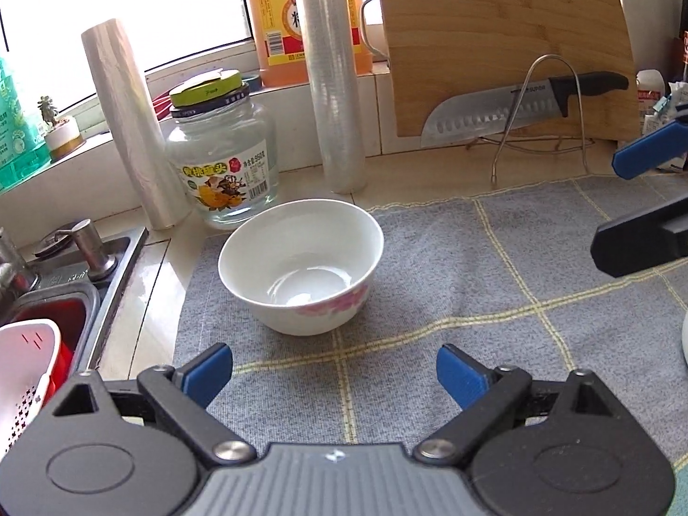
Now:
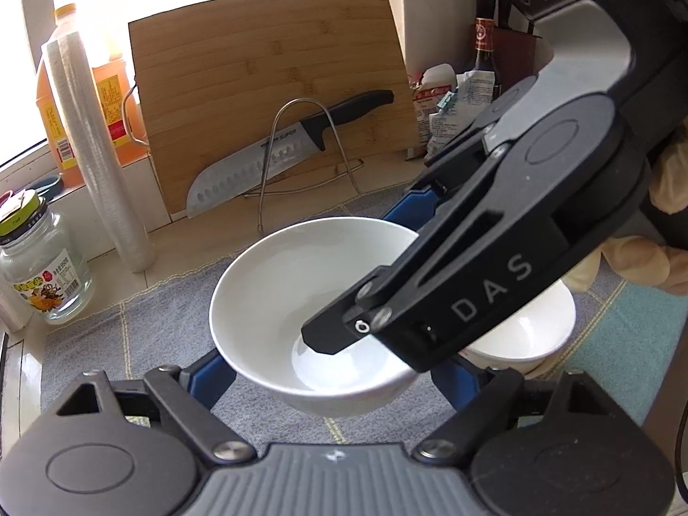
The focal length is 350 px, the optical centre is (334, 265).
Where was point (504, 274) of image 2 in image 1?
moved
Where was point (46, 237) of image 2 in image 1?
[237, 124]
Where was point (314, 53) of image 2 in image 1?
[559, 18]
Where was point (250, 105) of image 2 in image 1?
[501, 48]
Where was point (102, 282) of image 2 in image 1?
[290, 198]
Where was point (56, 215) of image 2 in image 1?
[257, 106]
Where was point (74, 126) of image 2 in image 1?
[311, 8]
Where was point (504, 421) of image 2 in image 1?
on the gripper
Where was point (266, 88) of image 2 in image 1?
[516, 36]
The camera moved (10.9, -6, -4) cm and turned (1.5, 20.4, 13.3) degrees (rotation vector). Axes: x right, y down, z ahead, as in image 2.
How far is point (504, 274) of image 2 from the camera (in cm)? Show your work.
In image 1: it moved, so can't triangulate
Depth by eye ≈ 6.7 cm
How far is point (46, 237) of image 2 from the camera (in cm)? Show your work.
In image 1: (237, 124)
Lens distortion: too large to triangulate
Depth by eye ≈ 28.8 cm
